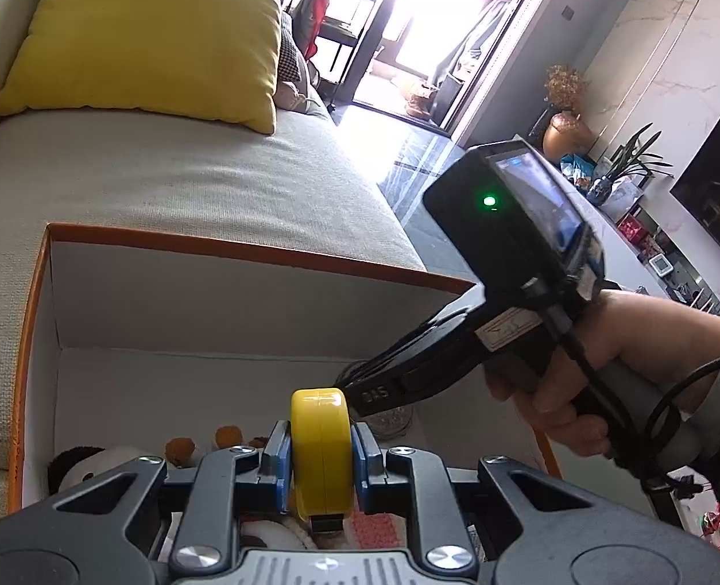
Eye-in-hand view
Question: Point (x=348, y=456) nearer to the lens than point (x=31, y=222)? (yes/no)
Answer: Yes.

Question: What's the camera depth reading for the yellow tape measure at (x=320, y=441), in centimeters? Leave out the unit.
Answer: 11.4

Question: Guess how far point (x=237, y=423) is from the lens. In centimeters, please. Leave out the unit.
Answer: 26.2

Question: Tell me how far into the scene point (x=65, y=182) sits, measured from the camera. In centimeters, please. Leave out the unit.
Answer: 36.5

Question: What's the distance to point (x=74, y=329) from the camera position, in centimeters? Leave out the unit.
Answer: 22.6

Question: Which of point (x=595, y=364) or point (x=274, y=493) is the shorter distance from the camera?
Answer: point (x=274, y=493)

